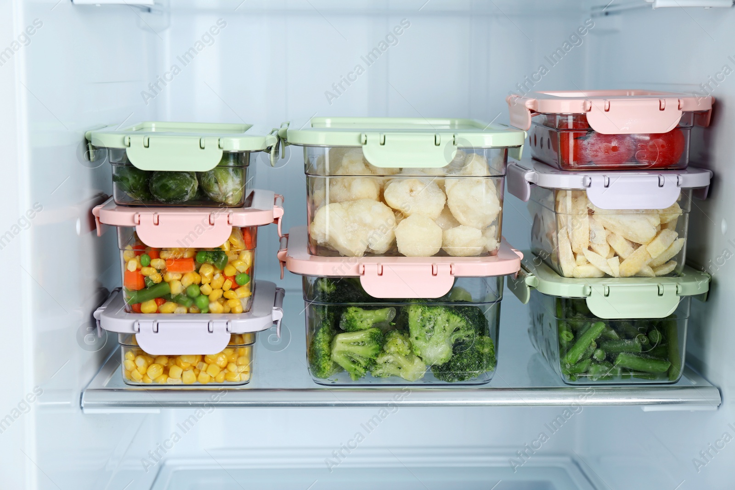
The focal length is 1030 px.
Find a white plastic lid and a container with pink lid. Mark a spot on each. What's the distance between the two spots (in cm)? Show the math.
White plastic lid: pixel (610, 185), depth ≈ 82.2 cm
Container with pink lid: pixel (609, 127), depth ≈ 82.0 cm
Gap in the image plane ≈ 4.6 cm
Depth gap = 82.2 - 82.0 = 0.2 cm
Straight-line distance = √(gap in the image plane² + depth gap²) = √(4.6² + 0.2²) = 4.6 cm
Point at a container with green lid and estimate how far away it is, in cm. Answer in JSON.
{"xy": [403, 183], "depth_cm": 81.8}
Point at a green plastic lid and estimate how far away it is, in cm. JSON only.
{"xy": [404, 137], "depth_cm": 79.5}
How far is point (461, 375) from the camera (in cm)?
84.8
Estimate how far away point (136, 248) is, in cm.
82.7
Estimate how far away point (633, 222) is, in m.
0.835
